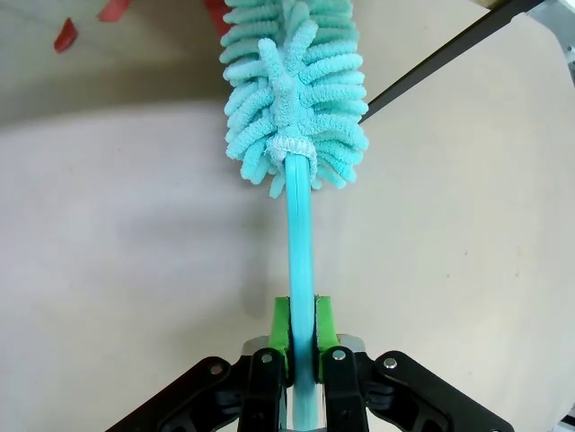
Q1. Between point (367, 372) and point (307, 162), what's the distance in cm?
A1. 8.1 centimetres.

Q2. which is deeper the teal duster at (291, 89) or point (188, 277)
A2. Point (188, 277).

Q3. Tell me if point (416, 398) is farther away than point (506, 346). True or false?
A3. False.

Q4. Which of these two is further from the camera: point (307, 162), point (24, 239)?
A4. Point (24, 239).

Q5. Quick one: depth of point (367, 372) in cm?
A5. 9.7 centimetres.

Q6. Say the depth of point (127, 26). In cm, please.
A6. 18.9 centimetres.

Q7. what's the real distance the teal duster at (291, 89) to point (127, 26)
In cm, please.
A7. 16.8 centimetres.

